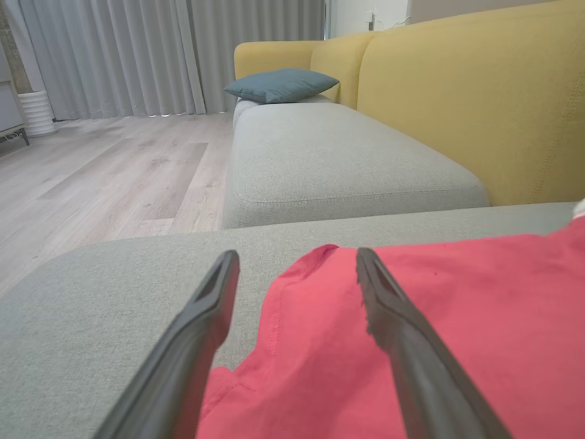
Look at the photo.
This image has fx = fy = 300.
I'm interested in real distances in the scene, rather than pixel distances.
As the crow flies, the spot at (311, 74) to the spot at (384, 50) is 21.9 inches.
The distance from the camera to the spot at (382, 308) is 3.1 inches.
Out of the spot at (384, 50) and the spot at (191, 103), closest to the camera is the spot at (384, 50).
